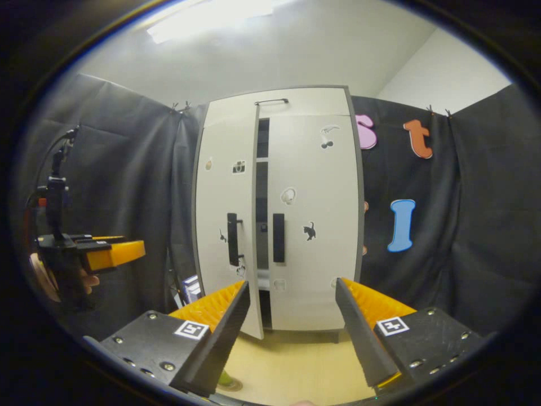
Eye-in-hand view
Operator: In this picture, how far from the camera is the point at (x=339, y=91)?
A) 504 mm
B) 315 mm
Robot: A)
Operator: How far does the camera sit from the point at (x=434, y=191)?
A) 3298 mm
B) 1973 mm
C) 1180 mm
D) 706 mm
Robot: D)
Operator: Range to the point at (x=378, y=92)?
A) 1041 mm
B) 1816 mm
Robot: B)
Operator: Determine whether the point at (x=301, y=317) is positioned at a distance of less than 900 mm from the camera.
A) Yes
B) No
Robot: A)
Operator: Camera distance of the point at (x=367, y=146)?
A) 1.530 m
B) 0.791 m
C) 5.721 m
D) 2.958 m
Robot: B)
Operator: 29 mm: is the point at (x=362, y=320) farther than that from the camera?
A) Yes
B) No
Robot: A)
